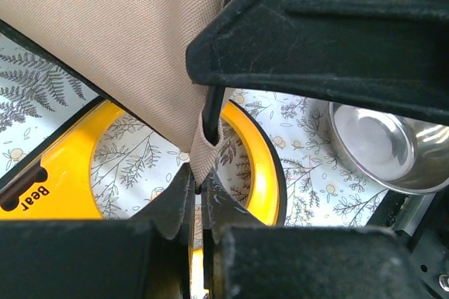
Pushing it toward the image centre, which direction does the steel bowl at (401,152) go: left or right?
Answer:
left
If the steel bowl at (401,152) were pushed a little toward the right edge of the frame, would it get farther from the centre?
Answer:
yes
